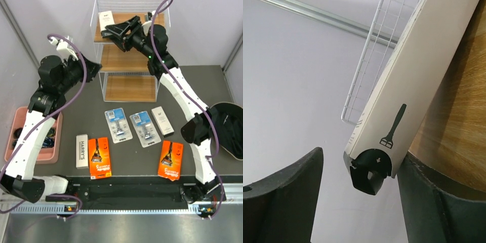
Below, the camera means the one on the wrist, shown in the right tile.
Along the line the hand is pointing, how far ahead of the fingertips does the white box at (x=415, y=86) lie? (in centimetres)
1.2
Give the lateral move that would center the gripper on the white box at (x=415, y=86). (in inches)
right by 1.4
